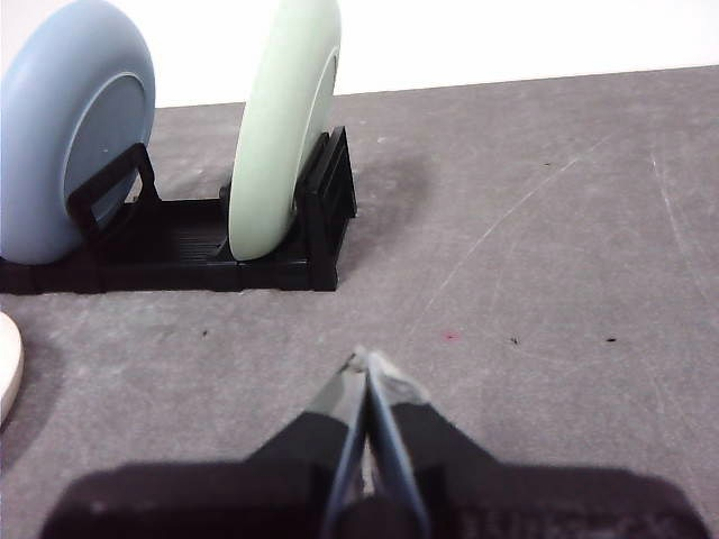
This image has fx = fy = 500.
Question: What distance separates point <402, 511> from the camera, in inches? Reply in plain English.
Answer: The z-distance from the camera to point <402, 511> is 3.3 inches.

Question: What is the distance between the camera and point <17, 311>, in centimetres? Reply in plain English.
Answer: The camera sees point <17, 311> at a depth of 37.5 centimetres.

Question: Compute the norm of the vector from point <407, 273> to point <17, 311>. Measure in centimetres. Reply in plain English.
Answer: The distance separating point <407, 273> and point <17, 311> is roughly 28.8 centimetres.

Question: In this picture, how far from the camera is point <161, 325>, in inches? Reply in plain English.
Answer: From where the picture was taken, point <161, 325> is about 13.6 inches away.

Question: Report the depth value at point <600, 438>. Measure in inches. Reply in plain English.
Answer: The range from the camera to point <600, 438> is 9.4 inches.

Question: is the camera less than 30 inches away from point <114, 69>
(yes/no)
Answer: yes

